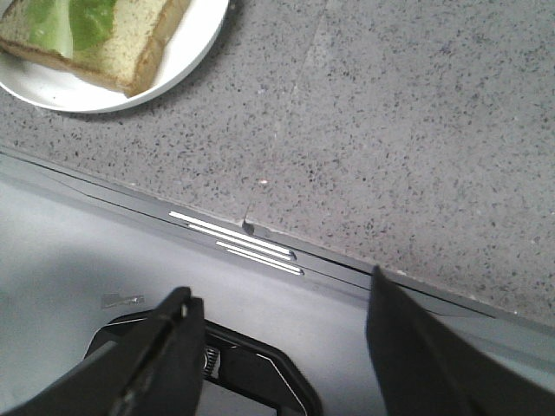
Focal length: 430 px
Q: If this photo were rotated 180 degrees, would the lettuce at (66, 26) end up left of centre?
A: no
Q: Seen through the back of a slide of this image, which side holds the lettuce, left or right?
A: right
